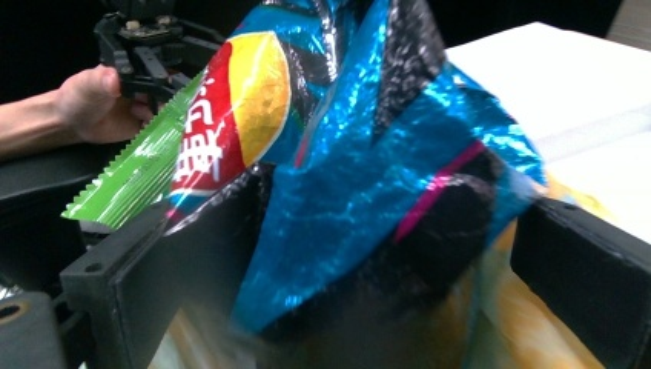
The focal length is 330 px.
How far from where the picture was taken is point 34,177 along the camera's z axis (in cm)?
29.7

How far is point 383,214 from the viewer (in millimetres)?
71

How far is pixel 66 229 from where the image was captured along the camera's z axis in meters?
0.337

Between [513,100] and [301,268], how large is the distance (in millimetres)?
359

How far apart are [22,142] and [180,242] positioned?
0.351m

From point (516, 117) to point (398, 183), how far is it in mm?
316

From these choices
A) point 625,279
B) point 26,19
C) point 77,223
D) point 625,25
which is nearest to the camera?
point 625,279

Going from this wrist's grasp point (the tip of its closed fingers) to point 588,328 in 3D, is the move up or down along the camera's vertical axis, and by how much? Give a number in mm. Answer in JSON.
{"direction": "down", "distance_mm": 25}

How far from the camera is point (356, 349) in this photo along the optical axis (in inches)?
3.16

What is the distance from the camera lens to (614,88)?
13.18 inches

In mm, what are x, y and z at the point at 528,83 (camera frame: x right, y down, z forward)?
(230, -113, 373)

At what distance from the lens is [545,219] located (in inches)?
3.11

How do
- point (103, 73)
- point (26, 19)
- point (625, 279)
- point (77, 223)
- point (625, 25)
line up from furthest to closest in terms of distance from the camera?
1. point (625, 25)
2. point (26, 19)
3. point (77, 223)
4. point (103, 73)
5. point (625, 279)

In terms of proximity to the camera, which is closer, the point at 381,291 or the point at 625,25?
the point at 381,291

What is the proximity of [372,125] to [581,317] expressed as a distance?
0.064 metres

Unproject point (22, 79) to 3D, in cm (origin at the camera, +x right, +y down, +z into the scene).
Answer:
(-77.4, -26.8, 84.9)

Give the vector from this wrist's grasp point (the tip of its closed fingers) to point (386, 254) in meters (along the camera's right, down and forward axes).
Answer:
(0.004, 0.009, -0.040)

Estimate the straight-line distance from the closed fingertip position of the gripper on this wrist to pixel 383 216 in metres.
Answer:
0.042

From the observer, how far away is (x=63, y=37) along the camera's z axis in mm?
840

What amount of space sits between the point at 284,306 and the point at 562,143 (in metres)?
0.278

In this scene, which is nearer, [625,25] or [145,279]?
[145,279]

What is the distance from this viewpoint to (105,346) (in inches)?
2.44

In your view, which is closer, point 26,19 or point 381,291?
point 381,291

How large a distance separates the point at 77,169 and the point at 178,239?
0.993 ft

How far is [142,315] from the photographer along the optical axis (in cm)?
6.7

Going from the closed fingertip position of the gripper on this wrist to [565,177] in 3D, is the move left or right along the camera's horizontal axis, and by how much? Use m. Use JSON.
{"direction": "right", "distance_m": 0.178}

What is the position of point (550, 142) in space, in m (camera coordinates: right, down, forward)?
(0.176, -0.032, 0.259)
